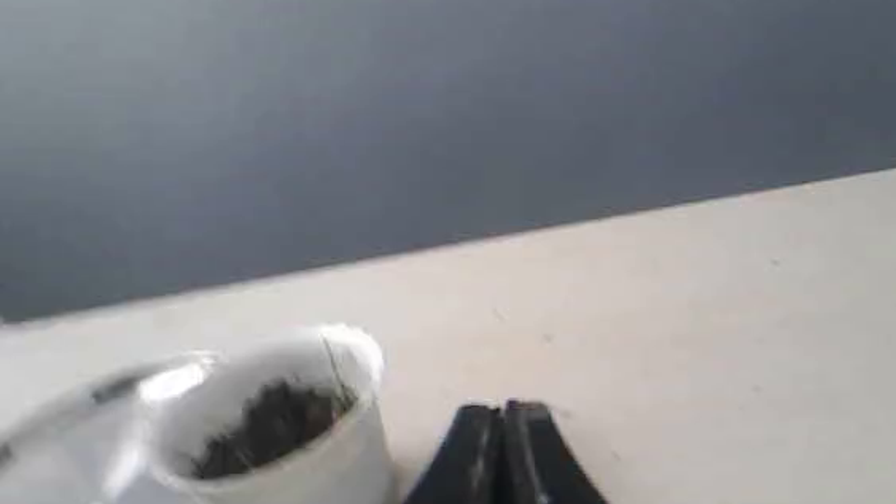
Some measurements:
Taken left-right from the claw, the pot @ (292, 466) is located 9.4 centimetres to the left.
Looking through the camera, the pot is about 35.4 centimetres away.
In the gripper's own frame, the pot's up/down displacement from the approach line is 14.2 centimetres down.
